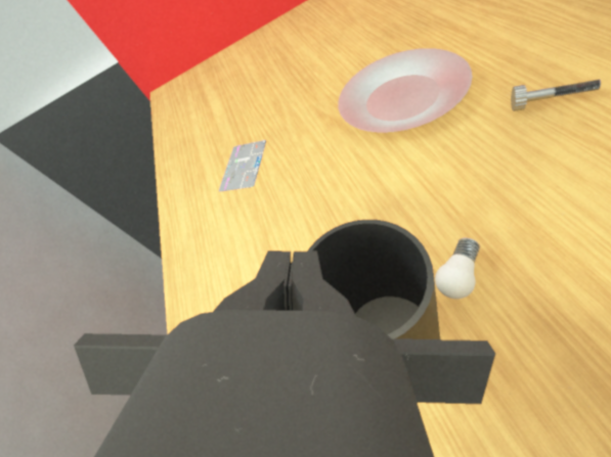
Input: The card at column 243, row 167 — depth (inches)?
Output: Estimated at 18 inches.
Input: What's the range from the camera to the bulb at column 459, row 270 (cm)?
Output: That's 25 centimeters.
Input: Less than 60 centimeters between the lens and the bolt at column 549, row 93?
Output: Yep
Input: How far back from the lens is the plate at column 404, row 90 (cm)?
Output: Maybe 42 centimeters.
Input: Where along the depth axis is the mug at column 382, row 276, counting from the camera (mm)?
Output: 247 millimeters or so.
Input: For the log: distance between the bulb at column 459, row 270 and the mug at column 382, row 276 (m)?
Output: It's about 0.06 meters.
